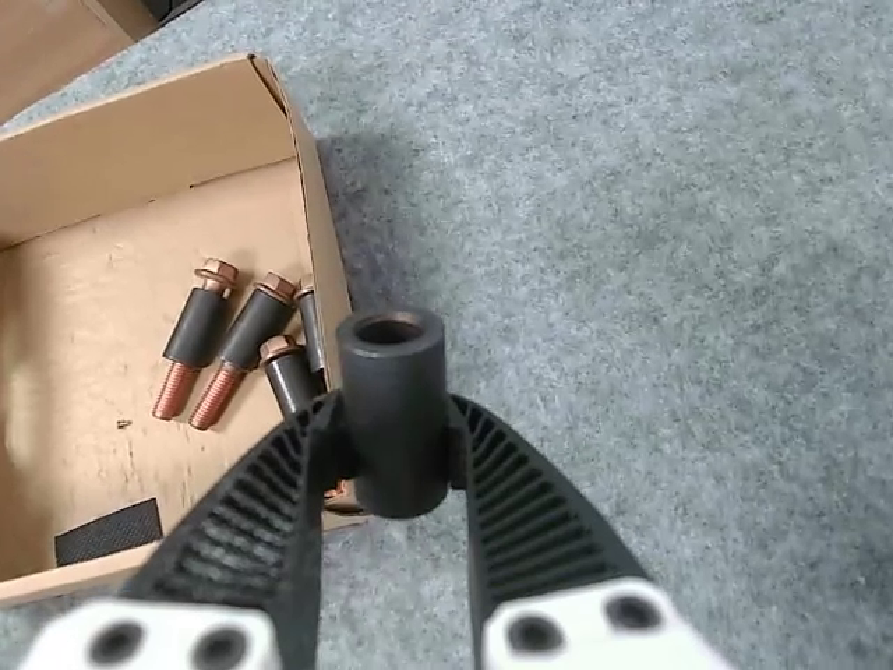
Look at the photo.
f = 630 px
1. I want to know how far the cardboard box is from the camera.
11.4 inches
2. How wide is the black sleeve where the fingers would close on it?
0.8 inches
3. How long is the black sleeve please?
1.6 inches
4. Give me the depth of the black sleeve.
4.6 inches
